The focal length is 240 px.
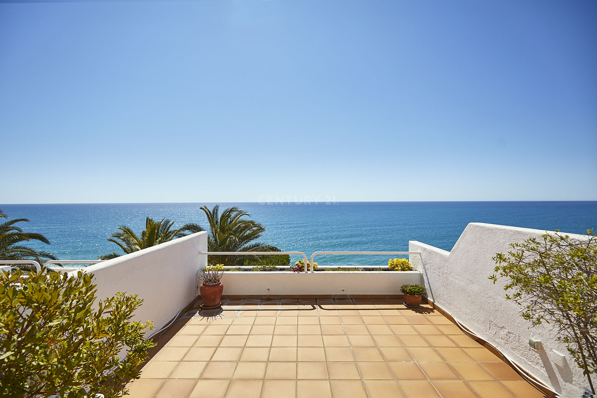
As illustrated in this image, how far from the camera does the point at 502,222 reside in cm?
5444

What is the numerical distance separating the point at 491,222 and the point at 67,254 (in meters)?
79.2

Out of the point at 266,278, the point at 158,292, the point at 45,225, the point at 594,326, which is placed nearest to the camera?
the point at 594,326

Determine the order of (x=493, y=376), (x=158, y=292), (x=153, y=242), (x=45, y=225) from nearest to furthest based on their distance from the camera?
(x=493, y=376)
(x=158, y=292)
(x=153, y=242)
(x=45, y=225)

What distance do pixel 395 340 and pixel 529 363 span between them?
1.38 metres

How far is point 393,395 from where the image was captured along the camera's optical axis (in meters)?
2.38

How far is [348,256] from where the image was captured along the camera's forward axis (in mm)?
35281

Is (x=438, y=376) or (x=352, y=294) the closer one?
(x=438, y=376)

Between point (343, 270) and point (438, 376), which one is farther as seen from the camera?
point (343, 270)

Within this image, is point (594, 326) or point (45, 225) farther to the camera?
point (45, 225)

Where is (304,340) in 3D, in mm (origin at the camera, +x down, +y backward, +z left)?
(1953, -3367, -88)

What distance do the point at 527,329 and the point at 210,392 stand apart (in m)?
3.30

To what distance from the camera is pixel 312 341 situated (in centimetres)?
333

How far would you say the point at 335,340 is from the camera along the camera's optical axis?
3.35 metres

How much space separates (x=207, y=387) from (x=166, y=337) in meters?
1.36

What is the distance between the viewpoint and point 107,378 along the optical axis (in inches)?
48.5

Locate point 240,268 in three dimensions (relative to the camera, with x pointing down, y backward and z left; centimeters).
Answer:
(156, -550, 130)

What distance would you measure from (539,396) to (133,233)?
1087 cm

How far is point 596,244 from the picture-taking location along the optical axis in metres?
1.82

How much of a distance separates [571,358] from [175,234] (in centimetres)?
1147

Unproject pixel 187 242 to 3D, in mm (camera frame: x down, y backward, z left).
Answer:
(787, -4453, 2032)

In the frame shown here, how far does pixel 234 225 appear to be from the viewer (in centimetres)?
1073

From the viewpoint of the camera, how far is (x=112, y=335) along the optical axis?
1.31 m
